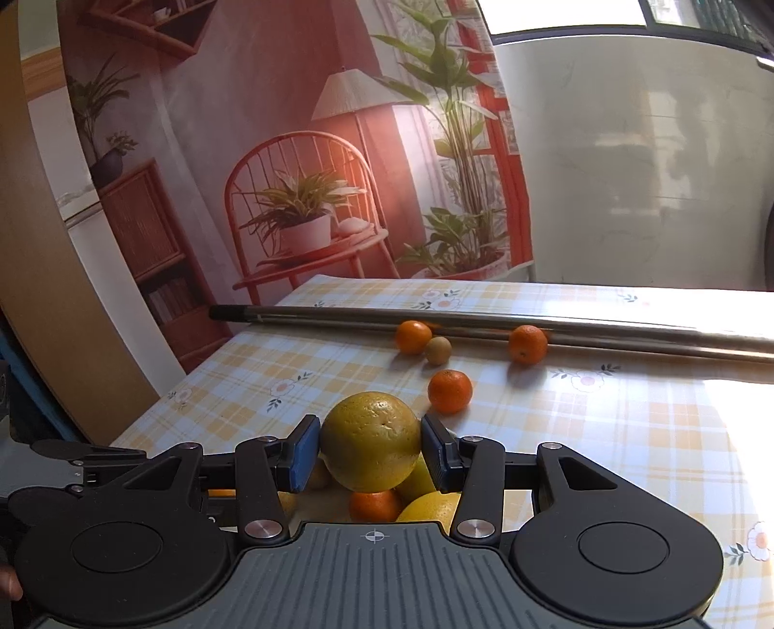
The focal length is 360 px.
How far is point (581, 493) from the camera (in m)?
0.062
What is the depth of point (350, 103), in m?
0.806
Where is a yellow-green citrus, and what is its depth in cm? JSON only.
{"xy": [369, 442], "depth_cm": 12.1}
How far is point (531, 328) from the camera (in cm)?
30.8
